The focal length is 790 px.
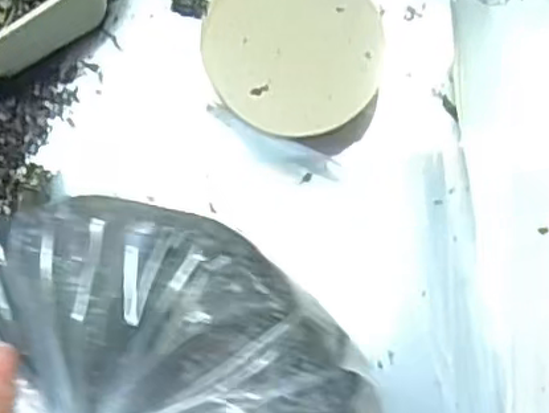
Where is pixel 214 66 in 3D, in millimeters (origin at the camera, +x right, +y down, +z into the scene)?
(-53, -124, 705)

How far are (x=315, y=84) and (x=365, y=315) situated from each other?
0.211 meters

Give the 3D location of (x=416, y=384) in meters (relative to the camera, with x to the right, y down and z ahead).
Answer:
(0.122, 0.154, 0.675)

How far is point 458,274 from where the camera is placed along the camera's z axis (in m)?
0.658

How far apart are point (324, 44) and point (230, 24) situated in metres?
0.086

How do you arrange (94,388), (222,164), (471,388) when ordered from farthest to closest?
(222,164), (471,388), (94,388)

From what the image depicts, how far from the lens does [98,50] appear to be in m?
0.768

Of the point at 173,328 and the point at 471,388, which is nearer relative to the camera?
the point at 173,328

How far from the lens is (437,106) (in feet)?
2.399

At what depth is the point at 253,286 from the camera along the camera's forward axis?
0.301 metres

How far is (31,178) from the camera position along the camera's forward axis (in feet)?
2.469

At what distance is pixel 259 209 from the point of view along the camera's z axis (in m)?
0.731

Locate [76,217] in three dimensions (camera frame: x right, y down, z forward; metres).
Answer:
(-0.078, 0.004, 0.309)

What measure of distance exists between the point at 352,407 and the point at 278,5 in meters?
0.473

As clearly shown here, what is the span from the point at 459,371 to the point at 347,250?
145 millimetres

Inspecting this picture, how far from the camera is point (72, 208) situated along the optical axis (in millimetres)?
313

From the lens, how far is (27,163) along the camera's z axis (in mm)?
754

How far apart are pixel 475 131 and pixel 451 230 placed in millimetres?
118

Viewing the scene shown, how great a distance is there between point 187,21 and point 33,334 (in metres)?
0.504

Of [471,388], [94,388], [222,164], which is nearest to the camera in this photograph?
[94,388]

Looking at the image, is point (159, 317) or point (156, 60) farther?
point (156, 60)

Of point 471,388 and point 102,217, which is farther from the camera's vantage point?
point 471,388

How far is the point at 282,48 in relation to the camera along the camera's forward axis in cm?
69.6
